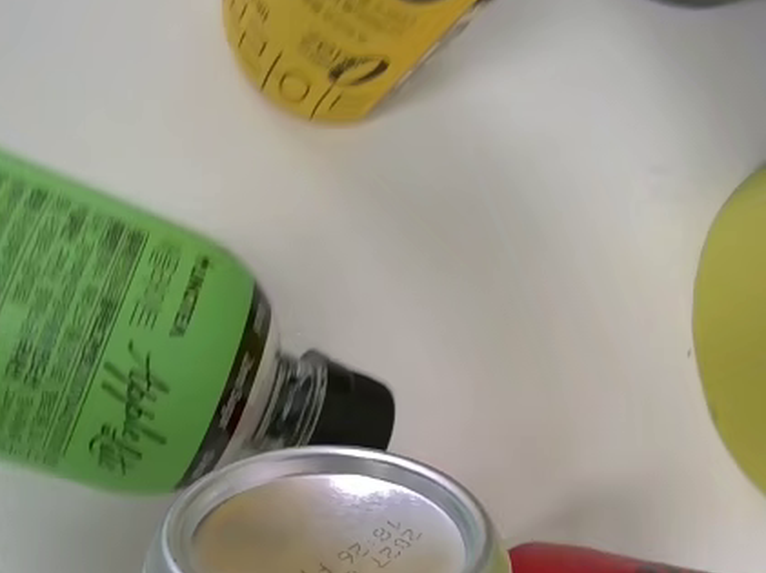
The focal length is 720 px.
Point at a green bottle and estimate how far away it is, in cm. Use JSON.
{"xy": [6, 308], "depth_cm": 12.8}
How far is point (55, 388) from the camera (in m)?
0.133
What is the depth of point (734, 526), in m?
0.277
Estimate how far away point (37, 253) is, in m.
0.131
